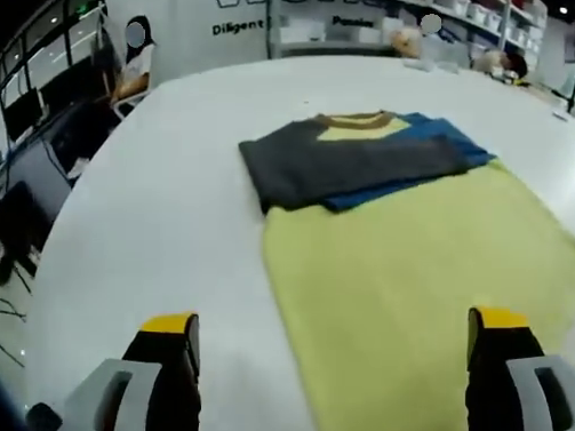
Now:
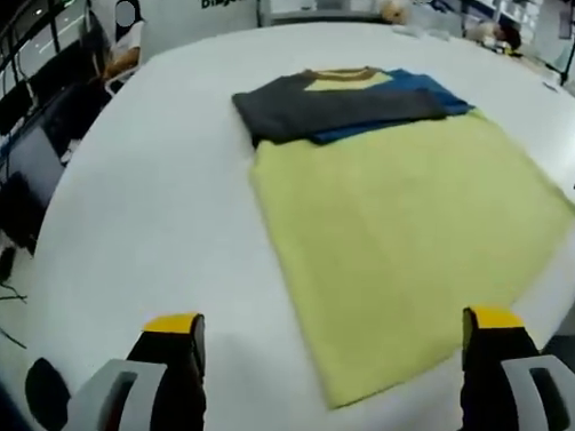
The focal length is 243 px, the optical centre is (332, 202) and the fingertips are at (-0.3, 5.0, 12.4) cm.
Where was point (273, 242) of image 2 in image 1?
[284, 323]
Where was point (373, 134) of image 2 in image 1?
[392, 197]
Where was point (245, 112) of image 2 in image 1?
[253, 169]
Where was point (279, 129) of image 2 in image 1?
[291, 193]
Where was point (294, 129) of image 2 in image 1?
[307, 193]
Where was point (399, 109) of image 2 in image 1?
[418, 164]
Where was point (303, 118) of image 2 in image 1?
[317, 178]
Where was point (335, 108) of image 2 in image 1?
[351, 164]
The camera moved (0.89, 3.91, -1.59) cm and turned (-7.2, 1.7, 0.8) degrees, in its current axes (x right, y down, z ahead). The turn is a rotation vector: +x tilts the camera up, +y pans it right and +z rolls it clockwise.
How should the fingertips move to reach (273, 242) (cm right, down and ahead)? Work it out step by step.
Same point in image 1: (284, 323)
Lens distortion: too large to triangulate
Depth by eye ≈ 17.4 cm
Right of the camera = (x - centre x) × depth / focal length = (273 - 332) × 17.4 / 243 = -4.2 cm
Down from the camera = (y - centre y) × depth / focal length = (242 - 202) × 17.4 / 243 = 2.9 cm
Offset = (right, down, depth) - fingertips = (-4.2, 2.9, 17.4) - (-0.3, 5.0, 12.4) = (-3.9, -2.1, 5.0) cm
Between the fingers? no
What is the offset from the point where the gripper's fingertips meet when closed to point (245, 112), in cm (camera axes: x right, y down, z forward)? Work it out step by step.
Same point in image 1: (253, 169)
Lens distortion: too large to triangulate
Depth by eye ≈ 27.9 cm
Right of the camera ≈ -11.0 cm
Down from the camera ≈ -11.4 cm
Offset = (right, down, depth) - fingertips = (-11.0, -11.4, 27.9) - (-0.3, 5.0, 12.4) = (-10.7, -16.4, 15.5) cm
Between the fingers? no
